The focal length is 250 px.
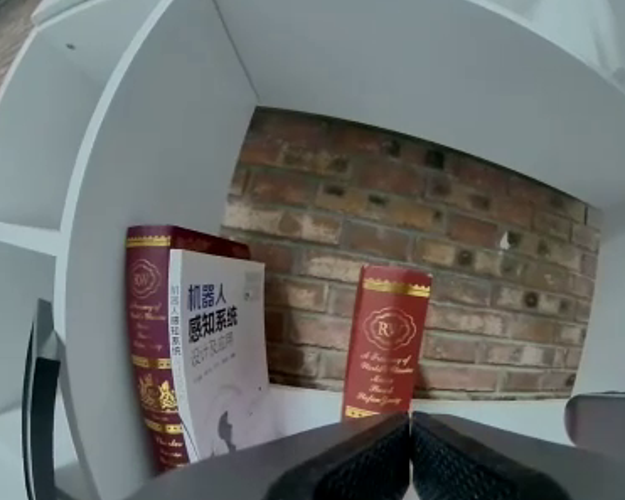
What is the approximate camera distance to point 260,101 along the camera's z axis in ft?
1.346

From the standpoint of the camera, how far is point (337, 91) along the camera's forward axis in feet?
1.107

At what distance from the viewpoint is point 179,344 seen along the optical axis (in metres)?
0.191

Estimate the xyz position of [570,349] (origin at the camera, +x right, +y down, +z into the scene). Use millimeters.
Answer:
(570, 221, 349)

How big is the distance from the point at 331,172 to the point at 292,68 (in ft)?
0.622

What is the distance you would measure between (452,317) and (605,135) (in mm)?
387

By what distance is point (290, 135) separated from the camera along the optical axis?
48.0 cm

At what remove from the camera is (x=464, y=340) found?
397 mm

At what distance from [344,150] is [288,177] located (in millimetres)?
111

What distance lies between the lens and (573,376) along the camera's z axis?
339mm

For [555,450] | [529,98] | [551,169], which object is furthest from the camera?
[551,169]

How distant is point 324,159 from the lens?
0.467 m

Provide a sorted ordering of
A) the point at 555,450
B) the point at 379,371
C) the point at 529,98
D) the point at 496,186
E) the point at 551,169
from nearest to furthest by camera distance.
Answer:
1. the point at 555,450
2. the point at 379,371
3. the point at 529,98
4. the point at 551,169
5. the point at 496,186

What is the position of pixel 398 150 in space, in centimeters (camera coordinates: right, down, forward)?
(15.0, -19.1, 44.9)

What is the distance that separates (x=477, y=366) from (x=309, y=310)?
0.346m

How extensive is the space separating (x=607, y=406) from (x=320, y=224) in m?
0.438

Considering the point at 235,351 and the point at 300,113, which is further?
the point at 300,113

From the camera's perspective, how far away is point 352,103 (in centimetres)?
35.2

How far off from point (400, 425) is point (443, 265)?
39.1cm

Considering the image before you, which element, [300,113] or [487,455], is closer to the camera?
[487,455]

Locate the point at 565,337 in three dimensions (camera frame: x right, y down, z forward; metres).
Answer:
(0.548, 0.189, 0.356)

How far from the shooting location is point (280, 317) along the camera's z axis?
45.1 cm

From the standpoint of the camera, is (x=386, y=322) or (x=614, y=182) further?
(x=614, y=182)
